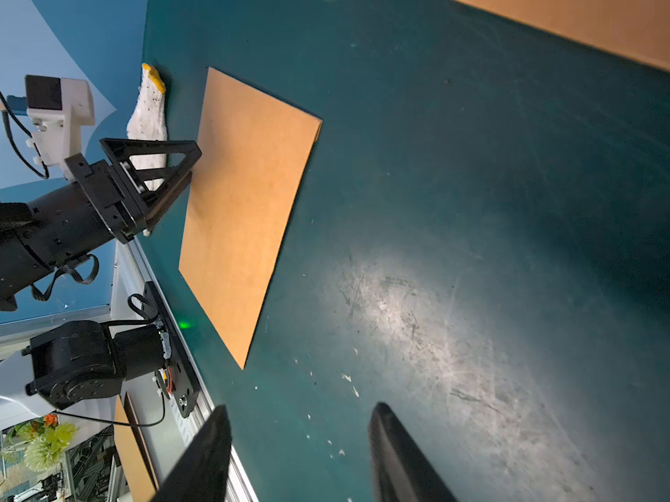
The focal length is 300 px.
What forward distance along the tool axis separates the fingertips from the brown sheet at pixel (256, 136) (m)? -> Approximately 0.218 m
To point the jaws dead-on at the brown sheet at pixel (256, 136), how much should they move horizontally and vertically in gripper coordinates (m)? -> Left: 0.036 m; up: 0.054 m
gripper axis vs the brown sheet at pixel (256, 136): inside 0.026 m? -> No
